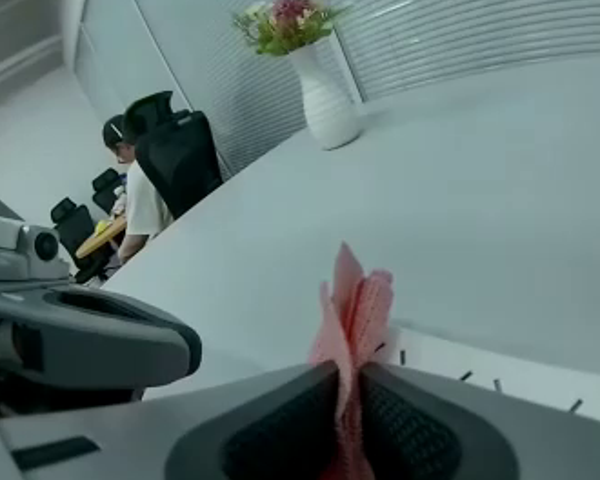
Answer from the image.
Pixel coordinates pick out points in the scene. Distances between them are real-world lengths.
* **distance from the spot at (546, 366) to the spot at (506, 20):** 86 centimetres
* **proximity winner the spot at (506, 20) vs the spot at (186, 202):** the spot at (506, 20)
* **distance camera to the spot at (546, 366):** 8 centimetres
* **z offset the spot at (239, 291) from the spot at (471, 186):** 6 centimetres
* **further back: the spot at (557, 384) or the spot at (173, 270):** the spot at (173, 270)
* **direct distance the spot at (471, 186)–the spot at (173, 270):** 44 centimetres
